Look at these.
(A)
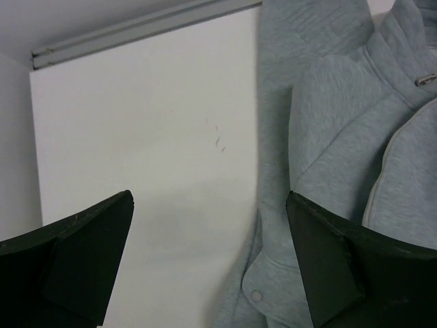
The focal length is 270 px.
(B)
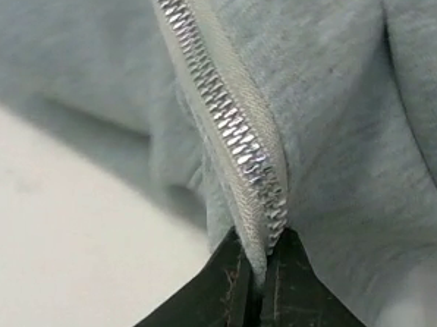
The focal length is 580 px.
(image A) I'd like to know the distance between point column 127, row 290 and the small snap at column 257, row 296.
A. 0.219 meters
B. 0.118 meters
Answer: A.
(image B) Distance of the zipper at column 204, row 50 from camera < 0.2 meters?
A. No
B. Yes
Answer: B.
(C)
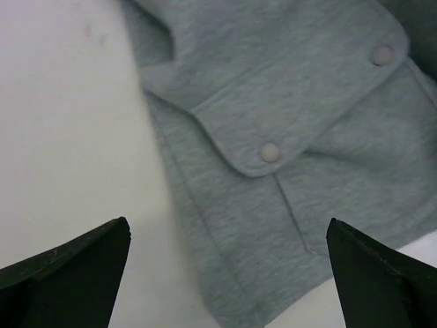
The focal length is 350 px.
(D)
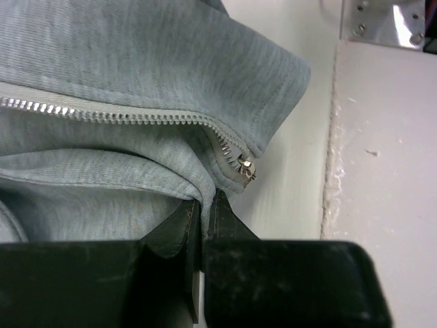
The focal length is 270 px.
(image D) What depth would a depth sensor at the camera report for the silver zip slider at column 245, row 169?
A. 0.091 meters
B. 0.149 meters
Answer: B.
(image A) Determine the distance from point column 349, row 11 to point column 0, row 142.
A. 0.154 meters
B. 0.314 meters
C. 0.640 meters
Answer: C.
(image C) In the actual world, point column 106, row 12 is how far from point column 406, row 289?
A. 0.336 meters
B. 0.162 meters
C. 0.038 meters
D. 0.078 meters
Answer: A.
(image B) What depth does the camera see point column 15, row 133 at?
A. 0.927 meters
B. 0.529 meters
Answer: B.
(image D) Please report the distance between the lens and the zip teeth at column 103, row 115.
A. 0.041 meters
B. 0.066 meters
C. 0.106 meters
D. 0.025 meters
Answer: C.
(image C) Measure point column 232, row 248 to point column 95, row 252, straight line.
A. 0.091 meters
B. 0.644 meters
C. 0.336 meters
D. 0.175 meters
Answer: D.
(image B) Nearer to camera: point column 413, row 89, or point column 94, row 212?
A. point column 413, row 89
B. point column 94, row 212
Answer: A.
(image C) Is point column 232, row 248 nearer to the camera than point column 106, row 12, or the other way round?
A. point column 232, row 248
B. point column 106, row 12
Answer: A.
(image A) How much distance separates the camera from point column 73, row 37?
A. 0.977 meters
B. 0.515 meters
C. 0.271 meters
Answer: B.
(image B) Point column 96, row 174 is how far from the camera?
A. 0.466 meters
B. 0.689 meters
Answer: A.
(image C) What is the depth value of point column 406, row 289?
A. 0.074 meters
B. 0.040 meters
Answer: A.
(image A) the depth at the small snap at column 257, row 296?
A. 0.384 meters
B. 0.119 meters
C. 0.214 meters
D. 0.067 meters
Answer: A.
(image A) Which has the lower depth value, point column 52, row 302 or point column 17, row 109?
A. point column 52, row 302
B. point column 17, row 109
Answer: A.
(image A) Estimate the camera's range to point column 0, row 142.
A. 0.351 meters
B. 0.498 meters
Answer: B.
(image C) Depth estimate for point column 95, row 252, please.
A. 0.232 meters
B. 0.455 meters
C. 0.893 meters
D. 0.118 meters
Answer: D.
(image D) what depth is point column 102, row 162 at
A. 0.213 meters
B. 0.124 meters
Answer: B.
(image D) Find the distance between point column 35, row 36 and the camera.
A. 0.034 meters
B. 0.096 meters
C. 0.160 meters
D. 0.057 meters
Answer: B.
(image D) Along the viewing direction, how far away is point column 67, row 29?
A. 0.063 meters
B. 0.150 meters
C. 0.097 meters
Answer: C.
